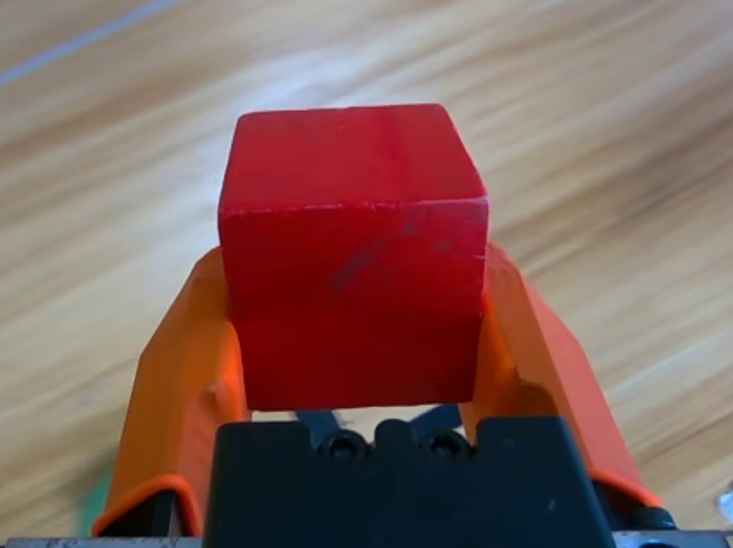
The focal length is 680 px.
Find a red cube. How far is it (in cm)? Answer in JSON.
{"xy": [354, 211], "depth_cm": 10.1}
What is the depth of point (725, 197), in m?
0.356
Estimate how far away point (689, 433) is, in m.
0.403
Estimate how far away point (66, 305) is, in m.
0.293
